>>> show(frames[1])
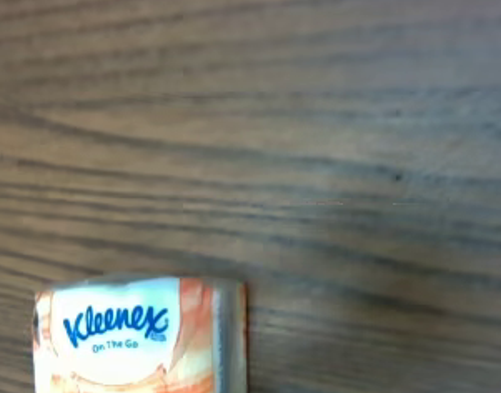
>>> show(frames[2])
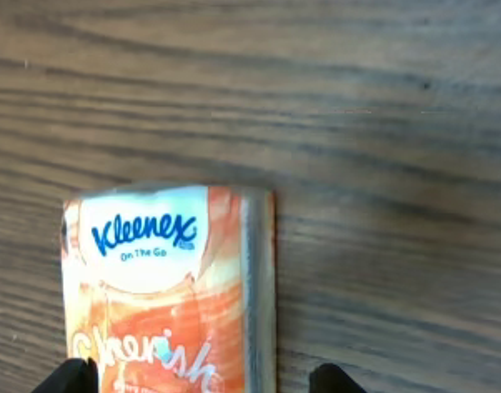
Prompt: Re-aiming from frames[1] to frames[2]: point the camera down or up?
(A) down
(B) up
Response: A

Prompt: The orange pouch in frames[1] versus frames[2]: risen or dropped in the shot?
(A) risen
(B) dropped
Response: B

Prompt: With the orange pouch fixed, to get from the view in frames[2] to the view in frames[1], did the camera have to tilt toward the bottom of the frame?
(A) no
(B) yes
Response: A

